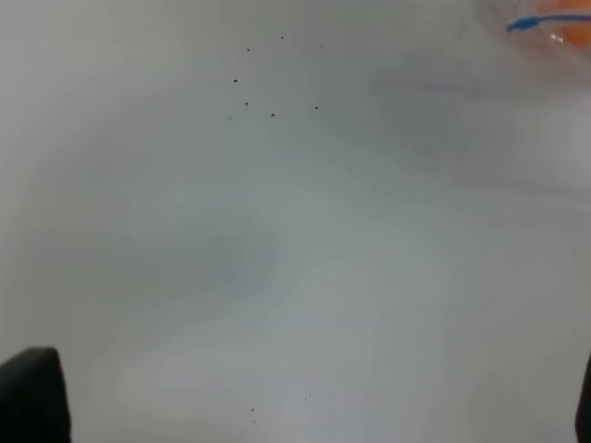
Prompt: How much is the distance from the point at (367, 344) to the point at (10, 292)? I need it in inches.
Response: 8.6 inches or so.

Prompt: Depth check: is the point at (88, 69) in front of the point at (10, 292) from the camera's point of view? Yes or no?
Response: No.

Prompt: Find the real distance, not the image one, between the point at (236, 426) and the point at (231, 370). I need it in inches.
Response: Around 1.3 inches.

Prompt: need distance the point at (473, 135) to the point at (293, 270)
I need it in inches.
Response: Straight line: 6.6 inches.

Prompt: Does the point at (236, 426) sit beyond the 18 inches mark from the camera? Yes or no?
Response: No.

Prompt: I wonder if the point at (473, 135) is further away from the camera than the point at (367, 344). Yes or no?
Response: Yes.

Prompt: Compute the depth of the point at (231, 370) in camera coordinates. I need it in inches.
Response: Roughly 14.4 inches from the viewpoint.

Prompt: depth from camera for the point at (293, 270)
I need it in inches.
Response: Roughly 15.8 inches.

